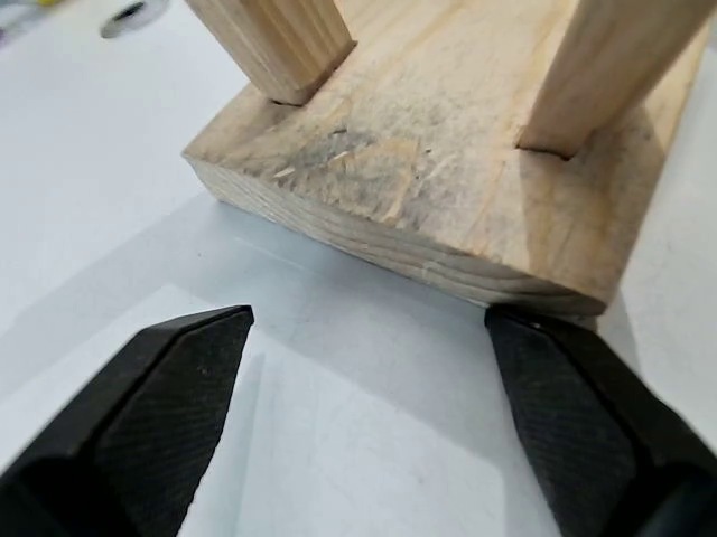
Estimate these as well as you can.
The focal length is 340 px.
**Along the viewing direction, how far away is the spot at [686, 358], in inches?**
3.4 inches

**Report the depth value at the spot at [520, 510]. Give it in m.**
0.079 metres

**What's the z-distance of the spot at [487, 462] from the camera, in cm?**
8.5 centimetres

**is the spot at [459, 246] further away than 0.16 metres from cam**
No

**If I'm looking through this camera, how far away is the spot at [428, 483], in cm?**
8.5 centimetres

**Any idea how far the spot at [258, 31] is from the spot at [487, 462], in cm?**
14.0 centimetres

